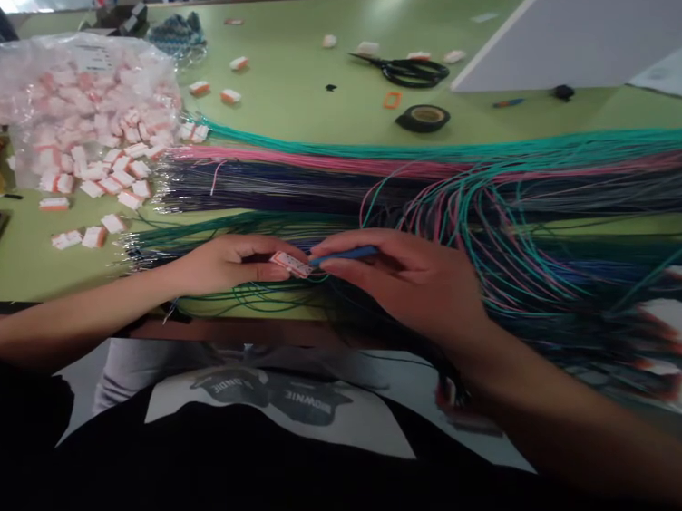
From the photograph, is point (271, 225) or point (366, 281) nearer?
point (366, 281)

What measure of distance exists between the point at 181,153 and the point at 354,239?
291 mm

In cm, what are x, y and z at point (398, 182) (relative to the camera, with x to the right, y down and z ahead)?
(6.1, -11.2, 38.7)

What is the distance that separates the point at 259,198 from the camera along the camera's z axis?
13.63 inches

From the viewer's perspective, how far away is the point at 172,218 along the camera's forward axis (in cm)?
29.6

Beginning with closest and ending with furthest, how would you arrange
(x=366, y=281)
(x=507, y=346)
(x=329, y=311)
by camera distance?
(x=366, y=281) → (x=507, y=346) → (x=329, y=311)

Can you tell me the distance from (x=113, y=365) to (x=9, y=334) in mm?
275

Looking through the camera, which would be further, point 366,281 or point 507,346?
point 507,346

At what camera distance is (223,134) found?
0.366 metres

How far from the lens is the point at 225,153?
0.351 metres

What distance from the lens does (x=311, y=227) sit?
344 millimetres

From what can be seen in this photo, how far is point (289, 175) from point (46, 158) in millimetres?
323

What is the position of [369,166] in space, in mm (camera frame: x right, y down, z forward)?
(34, -152, 418)

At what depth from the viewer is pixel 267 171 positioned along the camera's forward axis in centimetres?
36.0

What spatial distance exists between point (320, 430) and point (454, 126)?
51.3 centimetres

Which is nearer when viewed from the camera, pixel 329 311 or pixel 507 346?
pixel 507 346

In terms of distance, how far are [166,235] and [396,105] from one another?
0.436 m

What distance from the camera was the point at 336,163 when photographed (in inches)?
15.80

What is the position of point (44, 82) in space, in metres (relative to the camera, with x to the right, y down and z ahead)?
(-0.376, -0.317, 0.250)

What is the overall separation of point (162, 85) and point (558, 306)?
59.7cm

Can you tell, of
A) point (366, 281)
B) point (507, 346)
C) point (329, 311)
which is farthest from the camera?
point (329, 311)

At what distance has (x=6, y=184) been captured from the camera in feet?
0.773

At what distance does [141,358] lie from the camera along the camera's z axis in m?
0.373
